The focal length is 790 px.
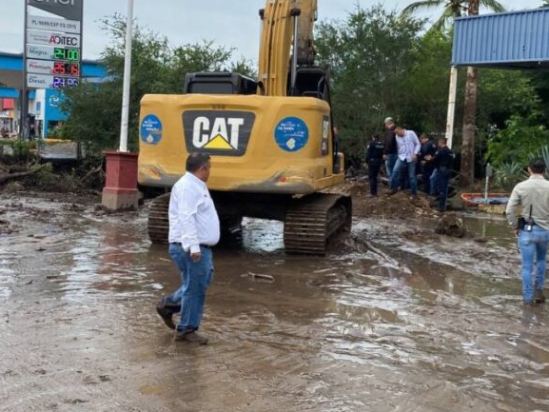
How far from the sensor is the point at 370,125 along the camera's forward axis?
24.6 metres

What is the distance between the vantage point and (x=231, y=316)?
7.41m

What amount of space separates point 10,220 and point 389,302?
8.00 metres

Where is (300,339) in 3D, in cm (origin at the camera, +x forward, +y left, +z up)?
(670, -21, -112)

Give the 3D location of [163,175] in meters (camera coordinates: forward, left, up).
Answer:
(10.85, 1.54, 0.42)

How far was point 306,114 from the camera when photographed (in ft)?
34.5

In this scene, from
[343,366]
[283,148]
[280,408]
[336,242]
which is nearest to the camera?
[280,408]

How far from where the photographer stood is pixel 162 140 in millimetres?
10840

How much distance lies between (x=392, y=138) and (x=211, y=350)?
1355cm

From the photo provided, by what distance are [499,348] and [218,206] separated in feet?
18.5

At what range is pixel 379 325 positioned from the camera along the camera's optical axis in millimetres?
7331

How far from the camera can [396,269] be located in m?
10.6

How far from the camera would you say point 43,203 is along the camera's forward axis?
664 inches

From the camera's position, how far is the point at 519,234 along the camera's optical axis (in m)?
8.88

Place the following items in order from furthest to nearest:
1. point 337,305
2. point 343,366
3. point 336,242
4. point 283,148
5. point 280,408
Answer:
point 336,242 > point 283,148 > point 337,305 > point 343,366 > point 280,408

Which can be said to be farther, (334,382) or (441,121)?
(441,121)

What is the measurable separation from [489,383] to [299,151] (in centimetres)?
528

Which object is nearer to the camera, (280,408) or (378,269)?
(280,408)

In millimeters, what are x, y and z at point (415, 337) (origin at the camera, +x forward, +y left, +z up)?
(6981, -1221, -1141)

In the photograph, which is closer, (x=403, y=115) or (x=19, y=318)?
(x=19, y=318)

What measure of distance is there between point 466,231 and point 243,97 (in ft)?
19.9

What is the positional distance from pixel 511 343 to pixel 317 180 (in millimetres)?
4391

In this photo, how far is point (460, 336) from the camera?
23.4ft
